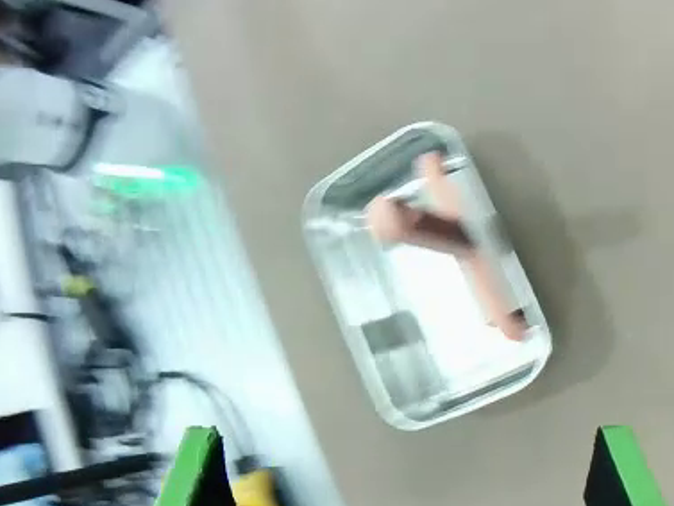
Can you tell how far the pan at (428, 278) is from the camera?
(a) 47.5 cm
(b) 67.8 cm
(a) 47.5 cm
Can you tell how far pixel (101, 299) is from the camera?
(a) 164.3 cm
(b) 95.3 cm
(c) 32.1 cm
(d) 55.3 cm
(b) 95.3 cm
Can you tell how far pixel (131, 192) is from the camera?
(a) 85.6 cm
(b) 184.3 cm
(a) 85.6 cm
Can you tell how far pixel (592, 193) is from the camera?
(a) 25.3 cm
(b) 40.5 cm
(b) 40.5 cm
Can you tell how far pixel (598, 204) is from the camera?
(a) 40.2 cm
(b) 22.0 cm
(a) 40.2 cm
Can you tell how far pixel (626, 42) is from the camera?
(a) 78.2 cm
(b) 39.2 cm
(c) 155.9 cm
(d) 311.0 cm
(b) 39.2 cm
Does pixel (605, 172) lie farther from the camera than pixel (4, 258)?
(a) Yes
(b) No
(b) No
